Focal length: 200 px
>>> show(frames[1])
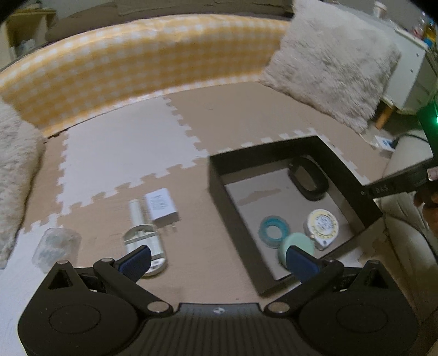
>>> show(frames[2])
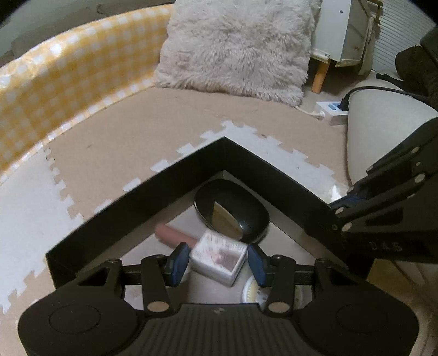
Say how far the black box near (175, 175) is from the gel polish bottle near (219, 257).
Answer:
83 mm
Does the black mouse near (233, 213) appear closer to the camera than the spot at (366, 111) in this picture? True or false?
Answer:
true
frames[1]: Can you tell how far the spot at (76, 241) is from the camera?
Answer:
250 mm
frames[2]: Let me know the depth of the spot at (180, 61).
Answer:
379 mm
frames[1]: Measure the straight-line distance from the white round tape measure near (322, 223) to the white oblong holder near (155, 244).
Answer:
226 mm
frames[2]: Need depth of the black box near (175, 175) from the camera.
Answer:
181 mm
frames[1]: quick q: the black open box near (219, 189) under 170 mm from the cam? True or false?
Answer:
false
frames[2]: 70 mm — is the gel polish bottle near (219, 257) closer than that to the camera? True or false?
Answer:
false
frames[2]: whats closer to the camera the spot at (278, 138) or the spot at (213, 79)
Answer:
the spot at (278, 138)
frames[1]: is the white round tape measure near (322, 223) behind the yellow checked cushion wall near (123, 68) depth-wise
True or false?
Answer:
false
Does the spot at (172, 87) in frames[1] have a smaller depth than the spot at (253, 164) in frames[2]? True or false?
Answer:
false
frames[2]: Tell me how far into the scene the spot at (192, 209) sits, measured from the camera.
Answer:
222 mm
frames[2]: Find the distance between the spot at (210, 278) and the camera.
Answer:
175 mm
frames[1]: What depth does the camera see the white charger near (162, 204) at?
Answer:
269 mm
